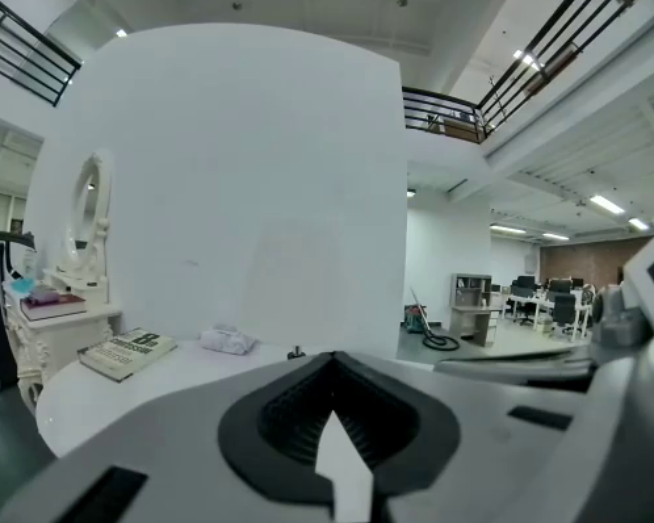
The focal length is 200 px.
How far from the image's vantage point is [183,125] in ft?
2.284

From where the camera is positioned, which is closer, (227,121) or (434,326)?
(227,121)

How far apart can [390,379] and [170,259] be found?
2.990 feet

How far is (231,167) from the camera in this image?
2.243ft

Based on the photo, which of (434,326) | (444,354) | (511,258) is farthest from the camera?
(511,258)

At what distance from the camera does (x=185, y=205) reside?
2.264 feet

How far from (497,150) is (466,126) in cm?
69.6

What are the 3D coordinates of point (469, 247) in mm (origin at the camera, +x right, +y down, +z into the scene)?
(2673, -249, 3271)

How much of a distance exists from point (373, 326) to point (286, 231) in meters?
0.518

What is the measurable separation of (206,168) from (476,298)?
4214mm

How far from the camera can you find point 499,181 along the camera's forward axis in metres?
2.196

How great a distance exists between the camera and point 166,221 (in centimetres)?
69.4

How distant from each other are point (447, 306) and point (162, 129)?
4.215 meters

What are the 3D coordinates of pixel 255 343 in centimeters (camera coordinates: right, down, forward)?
(-25.2, 29.1, 65.3)

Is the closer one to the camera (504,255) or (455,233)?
(455,233)

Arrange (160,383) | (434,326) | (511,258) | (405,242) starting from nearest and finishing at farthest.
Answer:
(160,383), (405,242), (434,326), (511,258)

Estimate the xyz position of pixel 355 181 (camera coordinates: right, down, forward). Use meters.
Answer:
(0.100, -0.282, 0.672)

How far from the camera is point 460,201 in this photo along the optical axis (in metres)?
3.285

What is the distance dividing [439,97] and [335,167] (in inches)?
120.56

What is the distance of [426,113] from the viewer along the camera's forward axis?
232.9 centimetres

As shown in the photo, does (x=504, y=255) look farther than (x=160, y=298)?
Yes

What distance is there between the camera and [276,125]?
2.232 ft

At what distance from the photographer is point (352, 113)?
67.5 cm
